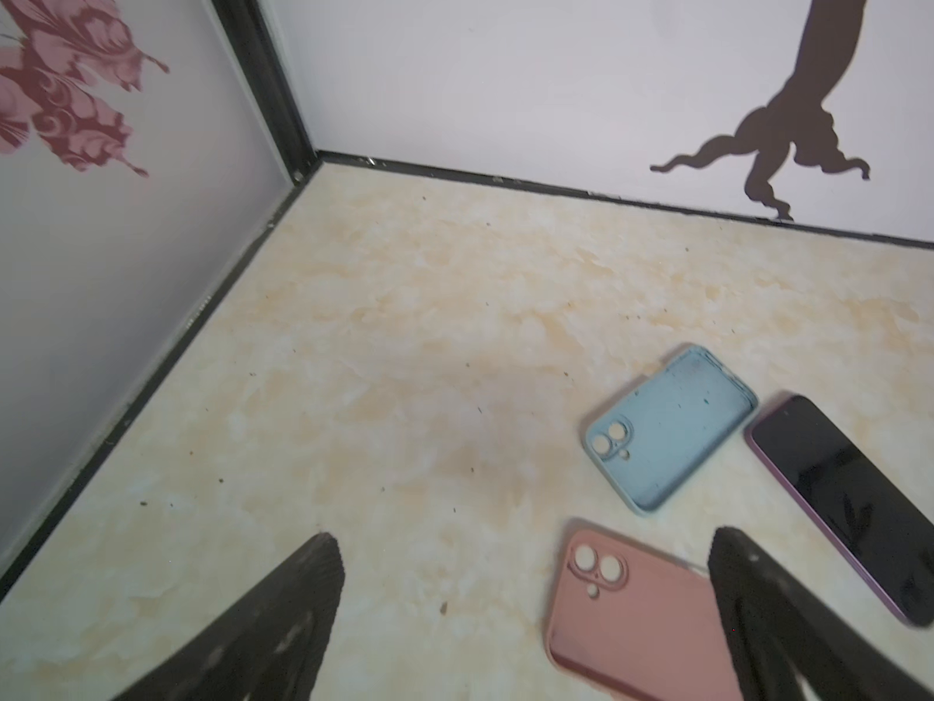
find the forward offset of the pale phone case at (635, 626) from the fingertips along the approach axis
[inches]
Roughly 3.2 in ahead of the tips.

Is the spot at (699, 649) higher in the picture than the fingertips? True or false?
False.

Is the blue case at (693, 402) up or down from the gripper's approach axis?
In the gripper's own frame, pointing straight at the blue case at (693, 402) requires the gripper to move down.

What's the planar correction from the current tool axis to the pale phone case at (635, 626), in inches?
It's 2.8 in to the right and 6.9 in down in the gripper's frame.

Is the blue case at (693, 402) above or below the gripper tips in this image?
In the image, the blue case at (693, 402) is above the gripper tips.

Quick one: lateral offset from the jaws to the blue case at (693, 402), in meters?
Roughly 0.147 m to the right.

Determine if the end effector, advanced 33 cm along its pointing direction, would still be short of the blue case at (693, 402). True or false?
False

